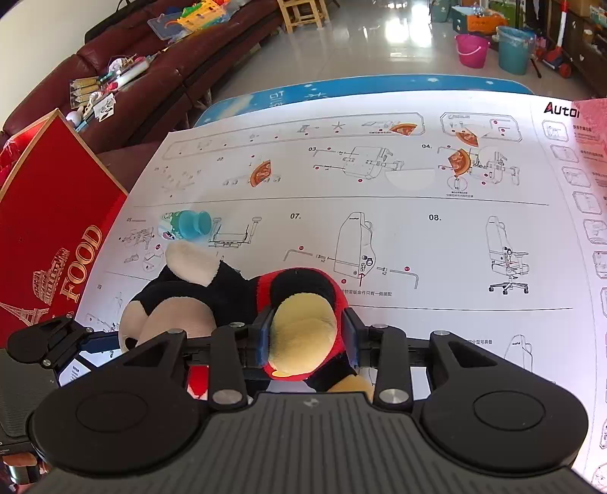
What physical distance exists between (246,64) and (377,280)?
7.251 feet

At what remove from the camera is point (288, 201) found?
0.297 metres

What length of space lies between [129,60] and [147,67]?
7.59 inches

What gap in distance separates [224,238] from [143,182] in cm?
23.4

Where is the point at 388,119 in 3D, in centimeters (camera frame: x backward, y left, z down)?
(-32.9, -9.8, -16.3)

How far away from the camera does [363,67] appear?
139.2cm

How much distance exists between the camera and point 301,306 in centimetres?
12.2

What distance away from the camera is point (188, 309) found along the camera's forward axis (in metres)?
0.153

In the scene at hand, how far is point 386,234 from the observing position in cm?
24.7

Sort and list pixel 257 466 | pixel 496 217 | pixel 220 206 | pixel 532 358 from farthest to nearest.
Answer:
pixel 220 206 → pixel 496 217 → pixel 532 358 → pixel 257 466

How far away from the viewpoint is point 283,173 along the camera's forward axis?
321 millimetres

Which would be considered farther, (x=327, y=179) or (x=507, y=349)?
(x=327, y=179)

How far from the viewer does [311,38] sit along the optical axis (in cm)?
185.6

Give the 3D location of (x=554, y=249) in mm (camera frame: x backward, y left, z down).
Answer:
(-192, -226, 2)

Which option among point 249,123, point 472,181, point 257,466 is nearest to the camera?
point 257,466

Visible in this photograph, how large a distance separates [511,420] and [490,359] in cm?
2.7

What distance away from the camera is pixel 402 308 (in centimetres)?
21.0

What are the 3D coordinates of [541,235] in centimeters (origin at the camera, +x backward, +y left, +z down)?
(-20.2, -21.6, -1.1)

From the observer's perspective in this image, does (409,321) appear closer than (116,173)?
Yes

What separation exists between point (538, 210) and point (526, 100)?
174 mm

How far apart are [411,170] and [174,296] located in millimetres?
249

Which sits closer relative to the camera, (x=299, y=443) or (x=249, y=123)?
(x=299, y=443)

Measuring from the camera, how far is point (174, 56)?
4.051 feet
